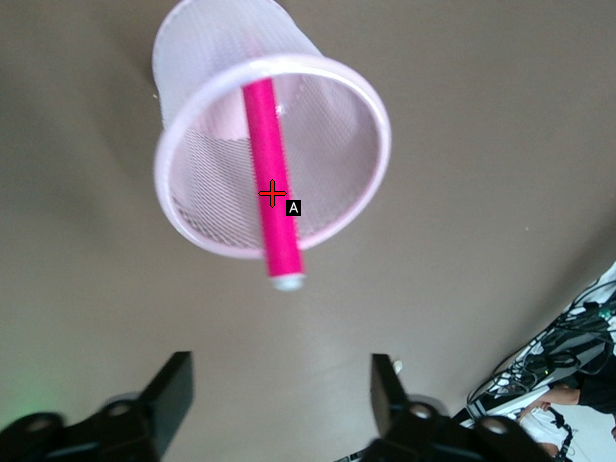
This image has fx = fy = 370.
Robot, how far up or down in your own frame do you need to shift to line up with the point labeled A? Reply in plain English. 7.7 cm up in the tool frame.
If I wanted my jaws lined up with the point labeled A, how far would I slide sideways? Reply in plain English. Probably 0.4 cm to the left.
